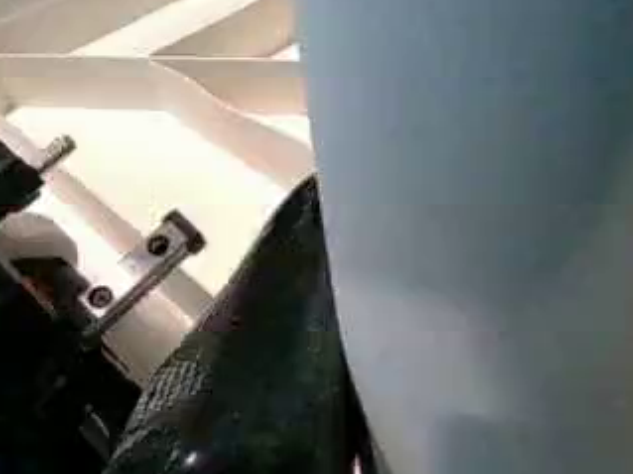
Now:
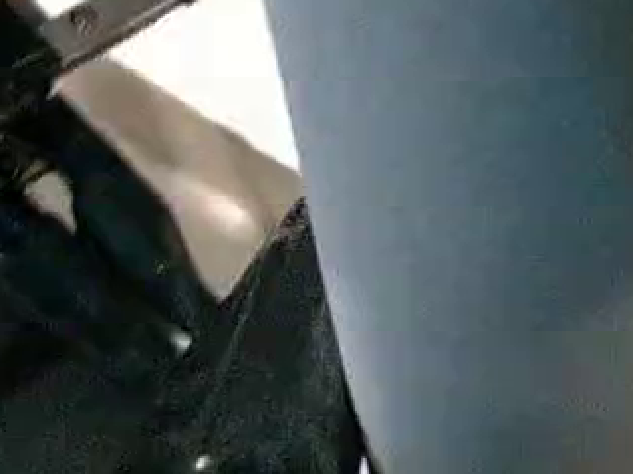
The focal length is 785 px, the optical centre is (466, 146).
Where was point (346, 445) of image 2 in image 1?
on the gripper
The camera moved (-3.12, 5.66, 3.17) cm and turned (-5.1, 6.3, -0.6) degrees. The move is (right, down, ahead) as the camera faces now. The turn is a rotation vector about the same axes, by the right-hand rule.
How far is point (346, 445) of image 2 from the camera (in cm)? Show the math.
Same point in image 1: it moves with the camera, so can't triangulate
Depth by eye ≈ 7.4 cm
